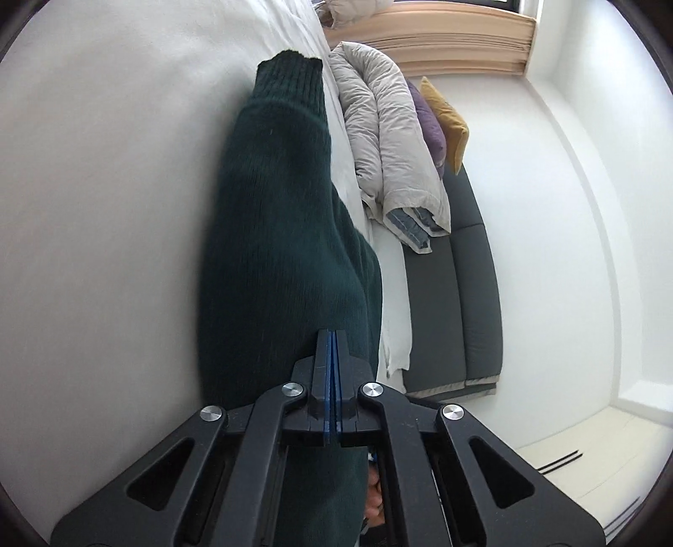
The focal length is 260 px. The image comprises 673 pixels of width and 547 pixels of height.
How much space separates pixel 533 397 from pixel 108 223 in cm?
194.9

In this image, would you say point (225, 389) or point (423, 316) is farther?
point (423, 316)

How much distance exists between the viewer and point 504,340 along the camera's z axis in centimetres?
130.1

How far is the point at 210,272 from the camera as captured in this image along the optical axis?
89 mm

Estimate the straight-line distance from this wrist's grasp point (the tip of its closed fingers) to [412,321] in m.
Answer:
1.424

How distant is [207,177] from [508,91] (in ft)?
10.321

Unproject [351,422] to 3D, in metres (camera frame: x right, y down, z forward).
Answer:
(0.006, 0.045, 0.069)

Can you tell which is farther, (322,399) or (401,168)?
(401,168)

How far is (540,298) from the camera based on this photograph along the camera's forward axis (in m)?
1.275

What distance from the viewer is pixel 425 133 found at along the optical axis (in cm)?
99.3

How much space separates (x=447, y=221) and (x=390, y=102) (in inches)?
29.93

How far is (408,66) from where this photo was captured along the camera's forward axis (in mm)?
1863

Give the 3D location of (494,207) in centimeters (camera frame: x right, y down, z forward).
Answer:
(115.1, -46.0, 152.9)

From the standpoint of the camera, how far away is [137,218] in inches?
2.38

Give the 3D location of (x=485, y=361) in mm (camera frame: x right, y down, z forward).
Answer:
(889, 503, 1237)

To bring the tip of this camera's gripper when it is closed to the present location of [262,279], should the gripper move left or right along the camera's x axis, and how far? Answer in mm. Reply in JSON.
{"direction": "left", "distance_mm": 25}

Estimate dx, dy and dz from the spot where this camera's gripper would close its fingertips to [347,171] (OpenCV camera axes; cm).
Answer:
(4.5, -29.8, 50.5)

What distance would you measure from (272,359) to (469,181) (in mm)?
1989

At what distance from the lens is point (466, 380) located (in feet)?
4.233

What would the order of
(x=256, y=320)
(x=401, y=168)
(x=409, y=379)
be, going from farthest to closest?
(x=409, y=379) > (x=401, y=168) > (x=256, y=320)

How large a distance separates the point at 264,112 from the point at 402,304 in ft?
3.896

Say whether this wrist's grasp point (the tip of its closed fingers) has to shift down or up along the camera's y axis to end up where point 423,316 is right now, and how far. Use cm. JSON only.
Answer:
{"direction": "down", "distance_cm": 21.9}

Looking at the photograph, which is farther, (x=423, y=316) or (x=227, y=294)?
(x=423, y=316)

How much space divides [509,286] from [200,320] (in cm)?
174.2

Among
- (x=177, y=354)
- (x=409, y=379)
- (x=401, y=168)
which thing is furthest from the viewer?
(x=409, y=379)

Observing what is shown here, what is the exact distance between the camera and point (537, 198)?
1.433 m

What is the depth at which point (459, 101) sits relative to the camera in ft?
6.160
